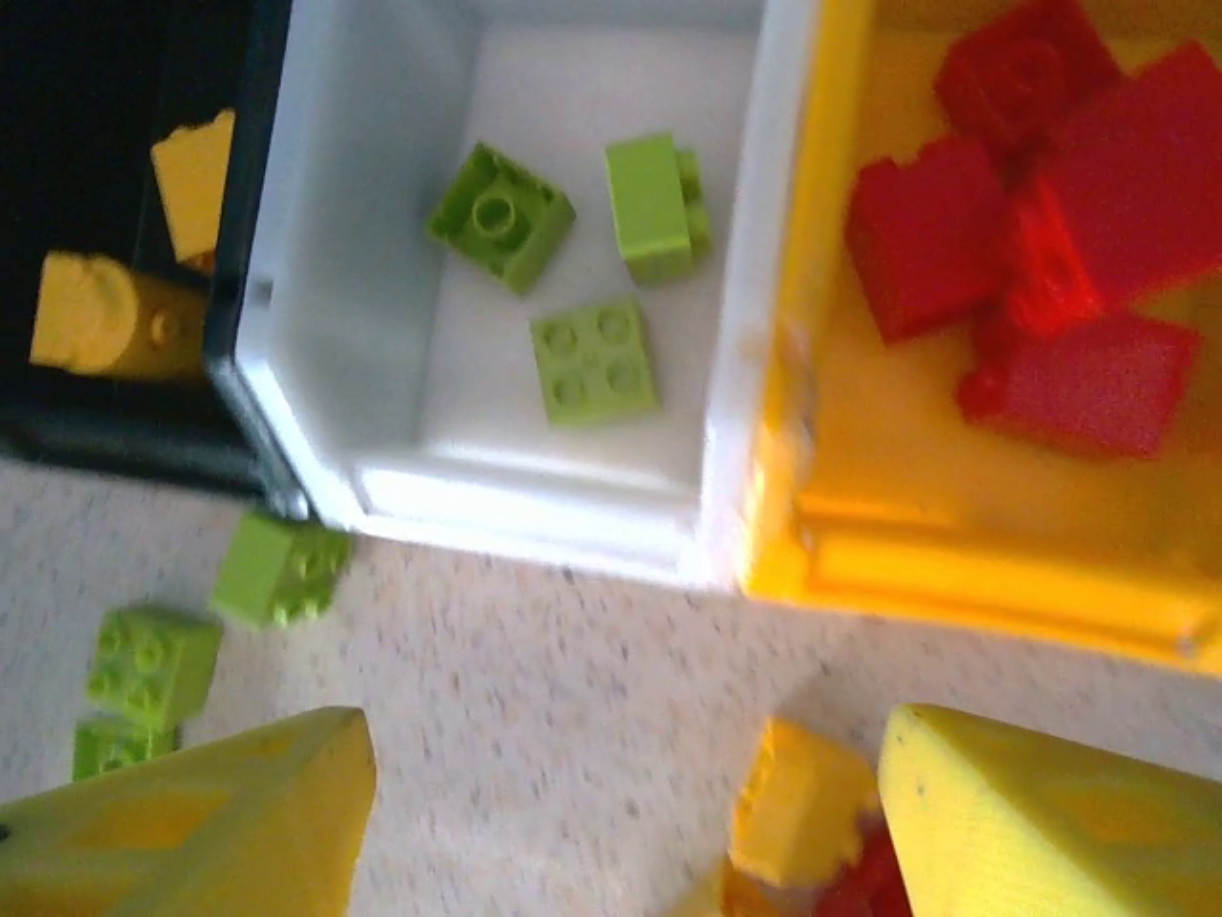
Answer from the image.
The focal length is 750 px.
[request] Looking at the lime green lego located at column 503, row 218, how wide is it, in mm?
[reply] about 35 mm
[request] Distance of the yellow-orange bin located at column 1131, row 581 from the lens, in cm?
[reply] about 17 cm
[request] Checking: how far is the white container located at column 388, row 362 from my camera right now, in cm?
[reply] about 22 cm
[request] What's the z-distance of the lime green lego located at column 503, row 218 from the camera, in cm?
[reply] about 22 cm
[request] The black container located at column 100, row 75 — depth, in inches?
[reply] about 10 in
